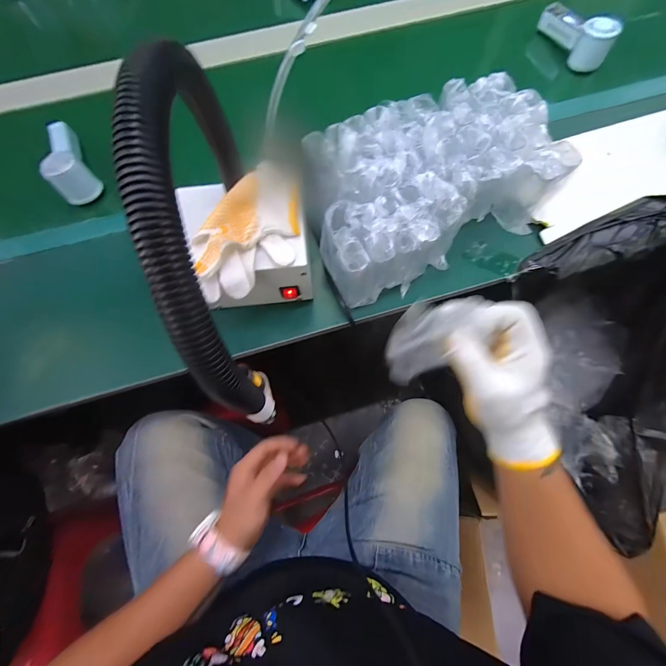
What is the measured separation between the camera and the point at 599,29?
0.567m

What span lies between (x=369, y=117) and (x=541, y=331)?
0.369 m

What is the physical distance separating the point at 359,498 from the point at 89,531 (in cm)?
79.8

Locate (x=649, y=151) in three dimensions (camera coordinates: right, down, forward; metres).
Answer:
(0.531, -0.306, 0.534)

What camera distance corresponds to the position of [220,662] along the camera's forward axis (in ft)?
0.785

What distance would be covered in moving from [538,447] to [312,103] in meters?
1.117

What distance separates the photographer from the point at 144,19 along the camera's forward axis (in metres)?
0.941

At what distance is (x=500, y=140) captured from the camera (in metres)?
0.425

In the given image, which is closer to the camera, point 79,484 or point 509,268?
point 509,268

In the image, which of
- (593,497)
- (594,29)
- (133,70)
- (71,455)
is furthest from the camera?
(71,455)

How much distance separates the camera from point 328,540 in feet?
1.663

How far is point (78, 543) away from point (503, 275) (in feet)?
3.697

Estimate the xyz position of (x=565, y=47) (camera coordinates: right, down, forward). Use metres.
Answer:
(0.442, -0.543, 0.604)

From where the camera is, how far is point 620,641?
0.254 meters

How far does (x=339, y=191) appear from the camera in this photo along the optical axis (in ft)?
1.373

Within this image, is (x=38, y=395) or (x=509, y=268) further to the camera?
(x=38, y=395)

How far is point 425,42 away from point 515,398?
125.1cm

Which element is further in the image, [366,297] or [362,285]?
[366,297]

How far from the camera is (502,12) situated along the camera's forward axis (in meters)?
1.005

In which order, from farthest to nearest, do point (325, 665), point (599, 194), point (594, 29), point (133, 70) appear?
point (594, 29) → point (599, 194) → point (325, 665) → point (133, 70)

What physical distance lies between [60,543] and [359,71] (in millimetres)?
1550

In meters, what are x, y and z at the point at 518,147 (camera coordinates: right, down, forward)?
(0.249, -0.248, 0.426)

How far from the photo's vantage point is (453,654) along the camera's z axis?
0.233 m
